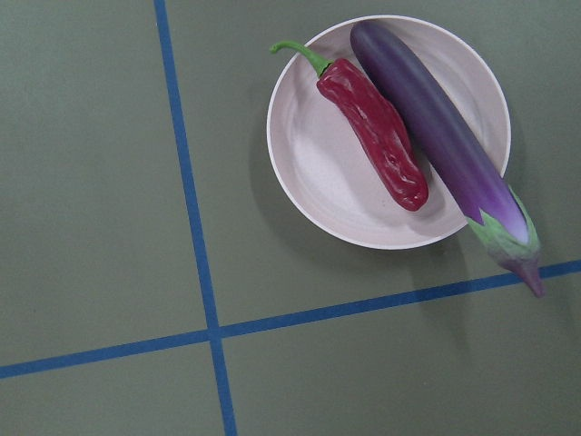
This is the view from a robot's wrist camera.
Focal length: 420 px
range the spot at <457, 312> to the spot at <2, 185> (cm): 41.8
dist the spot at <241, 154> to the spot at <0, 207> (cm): 22.4
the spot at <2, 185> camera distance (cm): 38.2
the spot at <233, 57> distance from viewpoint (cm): 38.7
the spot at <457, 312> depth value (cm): 35.7
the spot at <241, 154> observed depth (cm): 37.7
